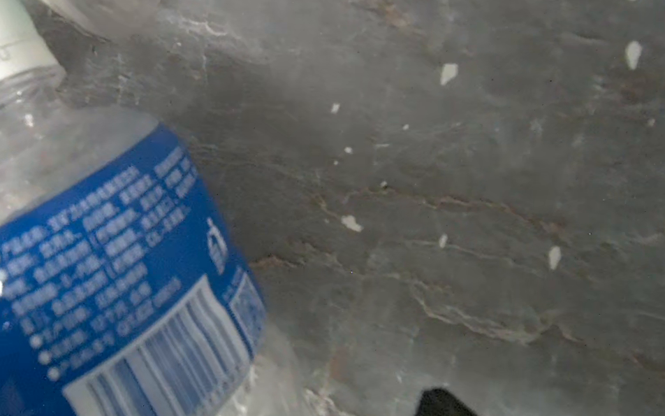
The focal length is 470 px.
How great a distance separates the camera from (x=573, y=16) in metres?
0.149

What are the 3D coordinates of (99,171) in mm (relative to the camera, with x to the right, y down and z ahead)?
(-39, -5, 73)

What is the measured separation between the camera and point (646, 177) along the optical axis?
0.540 ft

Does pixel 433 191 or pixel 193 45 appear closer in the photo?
pixel 193 45

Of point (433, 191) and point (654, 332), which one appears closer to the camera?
point (433, 191)

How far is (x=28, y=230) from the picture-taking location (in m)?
0.065

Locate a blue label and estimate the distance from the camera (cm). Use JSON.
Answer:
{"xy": [86, 302], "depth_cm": 7.0}

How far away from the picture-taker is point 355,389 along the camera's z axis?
157 mm

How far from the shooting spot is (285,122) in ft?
0.439

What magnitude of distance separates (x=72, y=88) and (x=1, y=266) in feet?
0.229

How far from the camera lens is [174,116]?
0.411 ft

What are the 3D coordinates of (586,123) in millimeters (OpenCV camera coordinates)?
(68, -24, 157)

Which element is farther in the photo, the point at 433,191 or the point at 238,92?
the point at 433,191

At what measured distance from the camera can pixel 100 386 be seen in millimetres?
72

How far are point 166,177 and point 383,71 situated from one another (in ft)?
0.251

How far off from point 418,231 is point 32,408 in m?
0.111

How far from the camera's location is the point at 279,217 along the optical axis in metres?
0.140

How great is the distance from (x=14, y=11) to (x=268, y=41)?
0.222 ft
